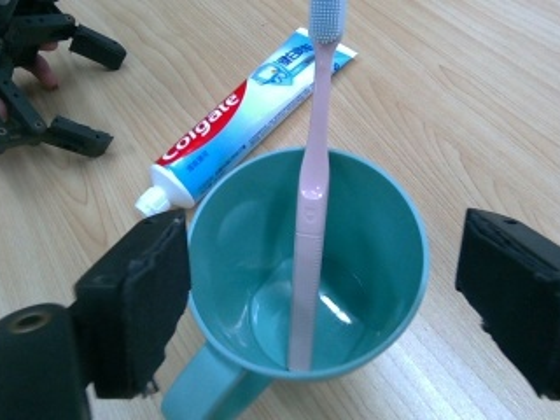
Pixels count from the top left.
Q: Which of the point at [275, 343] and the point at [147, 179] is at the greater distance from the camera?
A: point at [147, 179]
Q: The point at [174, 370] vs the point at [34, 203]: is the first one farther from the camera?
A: no
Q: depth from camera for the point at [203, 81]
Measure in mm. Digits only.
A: 325
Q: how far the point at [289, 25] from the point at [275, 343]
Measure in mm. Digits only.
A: 280
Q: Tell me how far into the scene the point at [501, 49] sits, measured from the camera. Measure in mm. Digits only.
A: 309
